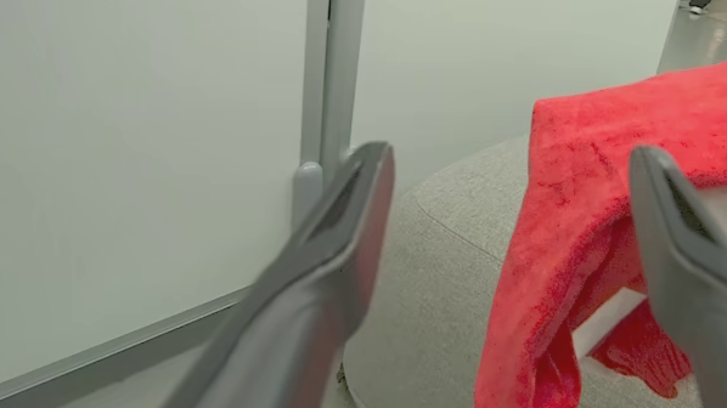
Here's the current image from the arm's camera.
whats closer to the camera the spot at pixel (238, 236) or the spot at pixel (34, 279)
The spot at pixel (34, 279)
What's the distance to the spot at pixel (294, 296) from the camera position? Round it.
About 3 inches
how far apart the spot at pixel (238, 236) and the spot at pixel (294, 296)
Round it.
About 28 inches
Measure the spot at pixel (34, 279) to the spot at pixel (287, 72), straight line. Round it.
About 13 inches
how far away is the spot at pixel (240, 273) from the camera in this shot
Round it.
About 32 inches
